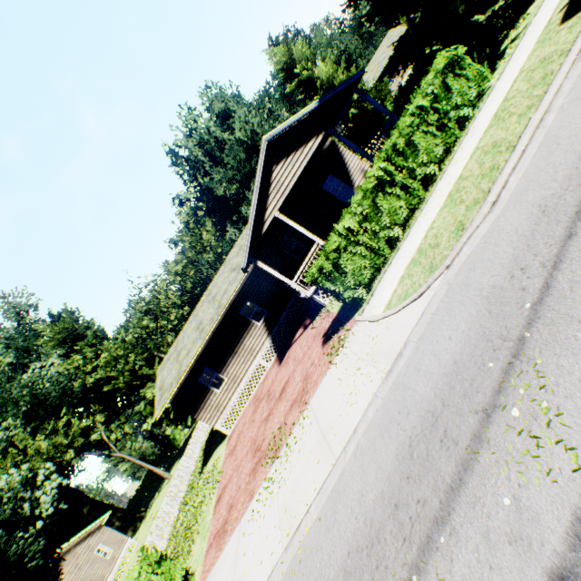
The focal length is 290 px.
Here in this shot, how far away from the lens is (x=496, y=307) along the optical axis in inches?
179

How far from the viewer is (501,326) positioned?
4.25 metres

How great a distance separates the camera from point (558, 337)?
3436mm

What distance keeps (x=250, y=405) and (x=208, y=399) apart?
9.31ft

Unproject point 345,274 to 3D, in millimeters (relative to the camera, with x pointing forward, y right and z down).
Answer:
(9734, 1840, -532)

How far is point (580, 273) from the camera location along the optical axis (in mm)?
3619

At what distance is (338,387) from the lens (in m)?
7.96

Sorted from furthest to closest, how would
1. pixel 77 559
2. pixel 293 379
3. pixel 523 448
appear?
pixel 77 559 > pixel 293 379 > pixel 523 448

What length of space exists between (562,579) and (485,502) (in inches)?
32.2

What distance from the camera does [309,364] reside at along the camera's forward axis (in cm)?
1169

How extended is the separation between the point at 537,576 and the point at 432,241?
21.2ft

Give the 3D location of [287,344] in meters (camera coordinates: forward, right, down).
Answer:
(17.91, -0.20, 3.33)

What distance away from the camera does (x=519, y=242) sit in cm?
485

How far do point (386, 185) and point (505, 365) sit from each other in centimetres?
762

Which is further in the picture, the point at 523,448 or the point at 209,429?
the point at 209,429

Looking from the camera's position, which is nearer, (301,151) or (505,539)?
(505,539)

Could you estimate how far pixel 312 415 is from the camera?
28.0 feet

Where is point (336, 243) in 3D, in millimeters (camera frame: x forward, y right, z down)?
(9523, 1503, -1533)

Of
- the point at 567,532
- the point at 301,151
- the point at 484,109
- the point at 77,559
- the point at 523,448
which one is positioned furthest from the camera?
the point at 77,559

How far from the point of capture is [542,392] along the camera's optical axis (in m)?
3.25

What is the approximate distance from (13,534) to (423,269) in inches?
673

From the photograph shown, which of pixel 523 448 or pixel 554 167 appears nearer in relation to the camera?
pixel 523 448

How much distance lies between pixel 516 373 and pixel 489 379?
0.36 meters
